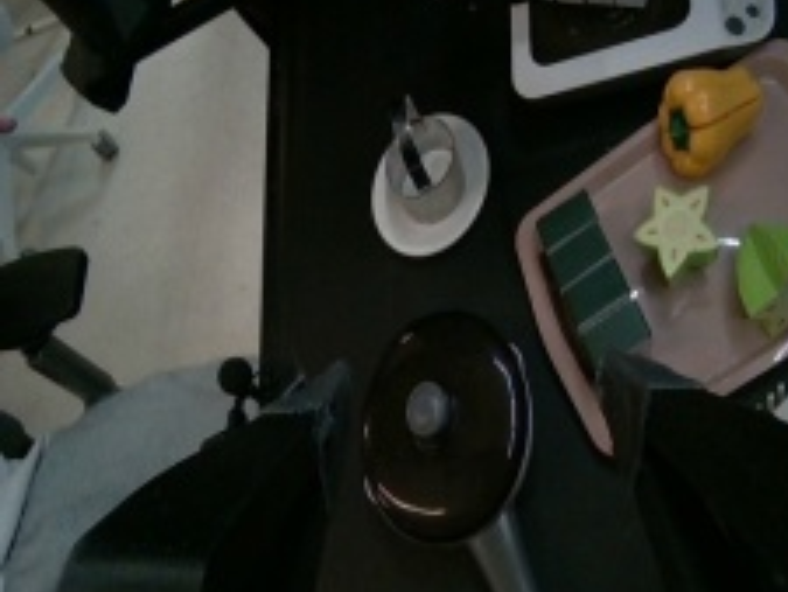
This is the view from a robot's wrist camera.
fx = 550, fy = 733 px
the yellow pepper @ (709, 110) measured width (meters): 0.060
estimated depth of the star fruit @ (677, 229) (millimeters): 345
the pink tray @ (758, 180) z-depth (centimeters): 36.5
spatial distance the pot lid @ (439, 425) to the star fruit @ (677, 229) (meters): 0.175
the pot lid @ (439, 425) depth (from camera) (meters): 0.327
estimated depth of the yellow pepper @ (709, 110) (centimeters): 35.9
